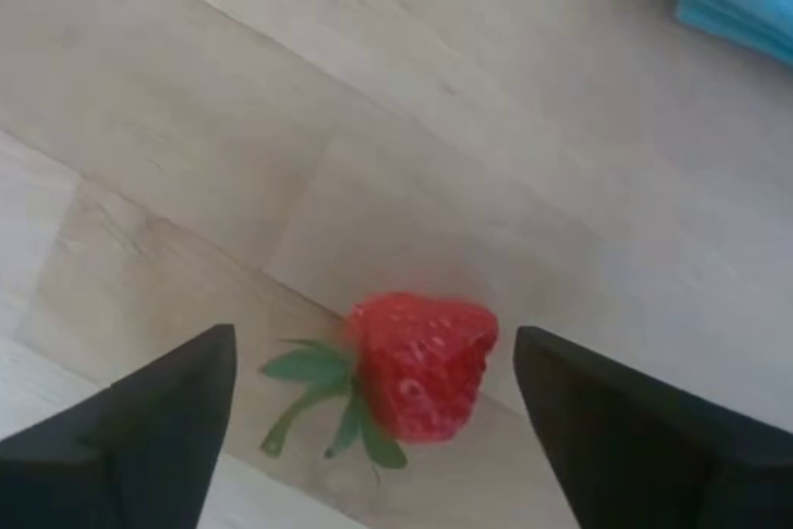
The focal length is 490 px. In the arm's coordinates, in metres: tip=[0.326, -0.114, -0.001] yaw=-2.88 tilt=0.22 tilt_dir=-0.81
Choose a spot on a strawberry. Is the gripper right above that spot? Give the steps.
Strawberry: pixel (420, 363)
Going straight down, the gripper lands at: (386, 357)
Error right in the picture ≈ 0.007 m
Error up in the picture ≈ 0.001 m
Picture right, in the arm's axes = (cos(yaw), sin(yaw)) = (cos(-2.88), sin(-2.88)) = (-0.966, -0.259)
Picture up, in the arm's axes = (-sin(yaw), cos(yaw)) = (0.259, -0.966)
Move = error right × picture right + error up × picture up = 0.007 × (-0.966, -0.259) + 0.001 × (0.259, -0.966) = (-0.007, -0.003) m
New position = tip + move = (0.326, -0.114) + (-0.007, -0.003) = (0.319, -0.117) m
Distance to move = √((-0.007)² + (-0.003)²) = 0.008 m
Lined up (within 0.02 m)? 0.008 < 0.02, so yes
